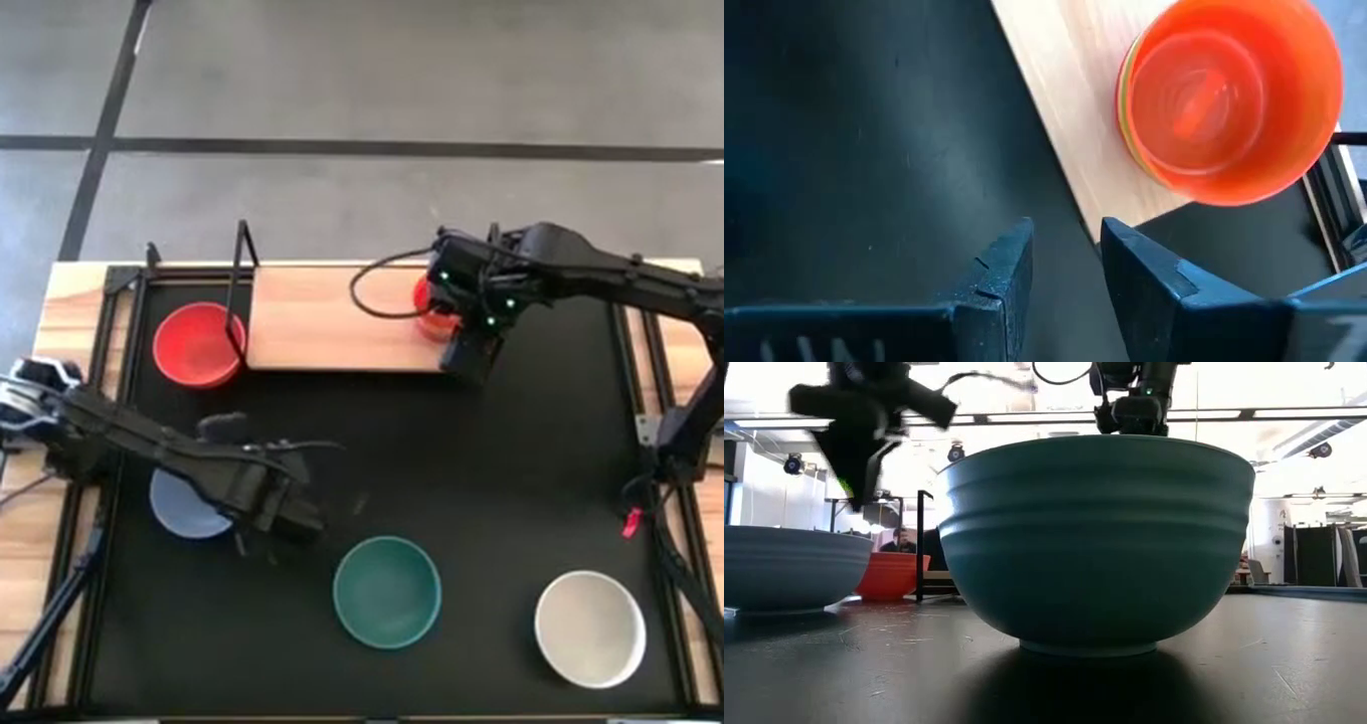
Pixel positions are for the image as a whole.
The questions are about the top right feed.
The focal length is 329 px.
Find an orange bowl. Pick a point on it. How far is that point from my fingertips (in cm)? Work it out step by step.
Where the fingertips would meet: pixel (1076, 237), depth ≈ 10.9 cm
Orange bowl: pixel (1227, 95), depth ≈ 22.3 cm
Forward = object depth − fingertip depth = 22.3 − 10.9 = 11.4 cm
Right of the fingertips ≈ 11.5 cm
Down from the fingertips ≈ -7.7 cm
Total distance = √(forward² + right² + down²) = √(11.4² + 11.5² + (-7.7)²) = 17.9 cm
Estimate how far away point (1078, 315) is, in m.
0.319
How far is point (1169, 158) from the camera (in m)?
0.226
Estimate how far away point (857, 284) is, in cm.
29.5
